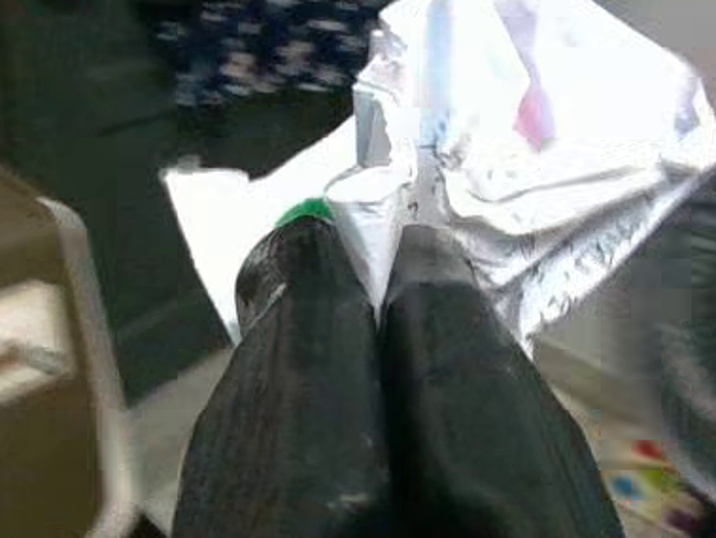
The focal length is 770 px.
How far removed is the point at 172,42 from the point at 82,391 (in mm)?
677

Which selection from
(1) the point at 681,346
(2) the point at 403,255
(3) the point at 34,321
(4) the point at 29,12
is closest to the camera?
(2) the point at 403,255

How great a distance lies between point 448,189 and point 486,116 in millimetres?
13

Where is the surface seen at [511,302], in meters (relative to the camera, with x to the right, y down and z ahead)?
(0.022, 0.005, 0.116)

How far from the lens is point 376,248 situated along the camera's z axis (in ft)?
0.27

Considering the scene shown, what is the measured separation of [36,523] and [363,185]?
38.8 cm

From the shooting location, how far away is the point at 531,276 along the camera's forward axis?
4.60 inches

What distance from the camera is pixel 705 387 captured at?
502 millimetres

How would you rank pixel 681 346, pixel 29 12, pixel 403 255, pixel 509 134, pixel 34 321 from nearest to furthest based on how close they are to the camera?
pixel 403 255
pixel 509 134
pixel 34 321
pixel 681 346
pixel 29 12

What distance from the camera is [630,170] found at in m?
0.11

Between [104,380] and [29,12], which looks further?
[29,12]

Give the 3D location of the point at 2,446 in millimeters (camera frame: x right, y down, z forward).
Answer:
(-178, 89, 376)

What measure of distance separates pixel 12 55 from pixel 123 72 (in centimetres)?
15.9

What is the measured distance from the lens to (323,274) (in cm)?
7.5

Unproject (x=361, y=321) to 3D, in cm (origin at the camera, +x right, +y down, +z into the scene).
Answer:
(0.0, 0.5, 7.1)

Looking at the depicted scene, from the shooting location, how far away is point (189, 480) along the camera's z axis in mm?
62

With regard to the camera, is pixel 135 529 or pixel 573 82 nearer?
pixel 573 82

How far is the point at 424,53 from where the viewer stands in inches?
4.46

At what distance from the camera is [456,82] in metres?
0.11

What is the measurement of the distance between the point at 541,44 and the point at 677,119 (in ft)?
0.08

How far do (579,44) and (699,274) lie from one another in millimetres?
402

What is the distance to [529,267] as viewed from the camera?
0.12m

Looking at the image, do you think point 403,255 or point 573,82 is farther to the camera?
point 573,82
